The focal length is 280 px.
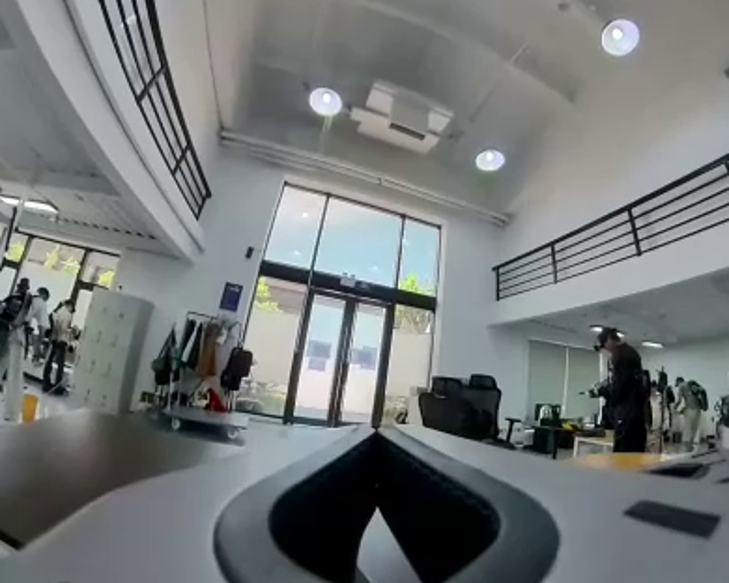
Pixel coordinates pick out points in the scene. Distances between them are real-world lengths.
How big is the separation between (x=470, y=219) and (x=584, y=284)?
10.397 feet

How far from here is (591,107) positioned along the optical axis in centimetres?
377.8

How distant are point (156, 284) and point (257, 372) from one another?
229.6 cm

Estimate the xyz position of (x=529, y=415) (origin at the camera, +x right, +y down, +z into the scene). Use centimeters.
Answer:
(378.4, 288.7, 560.9)

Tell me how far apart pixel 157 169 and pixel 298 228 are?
305.7cm

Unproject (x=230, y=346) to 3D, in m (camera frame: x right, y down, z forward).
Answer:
(-2.093, 0.864, 4.171)

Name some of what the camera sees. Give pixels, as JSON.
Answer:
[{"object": "table", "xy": [58, 464]}]

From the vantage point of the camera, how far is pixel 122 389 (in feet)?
11.199

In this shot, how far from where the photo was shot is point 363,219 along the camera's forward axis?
19.464 feet

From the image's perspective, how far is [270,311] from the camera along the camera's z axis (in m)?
4.965

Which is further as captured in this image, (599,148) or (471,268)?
(471,268)

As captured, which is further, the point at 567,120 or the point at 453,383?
the point at 567,120

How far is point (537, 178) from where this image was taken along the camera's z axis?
203.07 inches

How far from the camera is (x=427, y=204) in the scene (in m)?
6.133

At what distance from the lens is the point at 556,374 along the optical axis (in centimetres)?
606.3

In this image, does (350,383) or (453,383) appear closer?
(453,383)

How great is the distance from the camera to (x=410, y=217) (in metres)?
6.203

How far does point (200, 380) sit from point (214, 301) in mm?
1304
